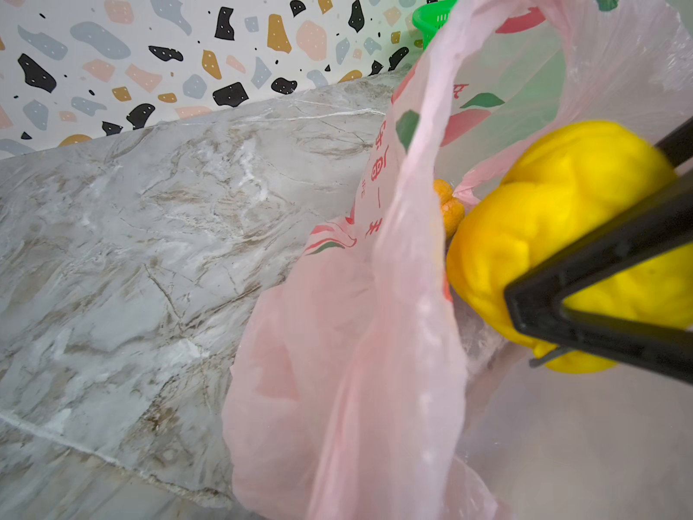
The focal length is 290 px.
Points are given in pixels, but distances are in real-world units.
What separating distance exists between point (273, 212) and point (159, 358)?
192 millimetres

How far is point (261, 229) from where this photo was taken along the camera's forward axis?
1.203 ft

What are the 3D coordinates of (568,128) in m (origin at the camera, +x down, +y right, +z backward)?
(-0.037, 0.068, -0.086)

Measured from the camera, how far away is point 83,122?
0.512m

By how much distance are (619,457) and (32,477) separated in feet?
1.473

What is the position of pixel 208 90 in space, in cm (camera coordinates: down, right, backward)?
(-27.7, -23.9, -54.8)

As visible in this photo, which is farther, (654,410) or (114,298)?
(114,298)

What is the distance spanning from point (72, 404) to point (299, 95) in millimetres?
518

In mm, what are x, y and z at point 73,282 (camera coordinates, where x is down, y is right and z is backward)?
(23, -292, -337)

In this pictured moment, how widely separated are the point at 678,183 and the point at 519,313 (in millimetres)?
45

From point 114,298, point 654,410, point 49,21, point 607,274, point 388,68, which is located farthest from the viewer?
point 388,68

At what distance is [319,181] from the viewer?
41.4cm

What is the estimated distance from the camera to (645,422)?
215mm

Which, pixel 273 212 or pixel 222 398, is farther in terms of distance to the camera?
pixel 273 212

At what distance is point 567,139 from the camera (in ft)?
0.272

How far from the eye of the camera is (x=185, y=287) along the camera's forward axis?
324mm

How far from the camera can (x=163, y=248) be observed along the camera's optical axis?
358 millimetres

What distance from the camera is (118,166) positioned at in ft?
1.500

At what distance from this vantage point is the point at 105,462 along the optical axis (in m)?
0.233

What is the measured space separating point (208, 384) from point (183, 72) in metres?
0.489

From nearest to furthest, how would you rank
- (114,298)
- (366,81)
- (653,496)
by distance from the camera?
1. (653,496)
2. (114,298)
3. (366,81)

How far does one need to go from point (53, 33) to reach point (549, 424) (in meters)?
0.724
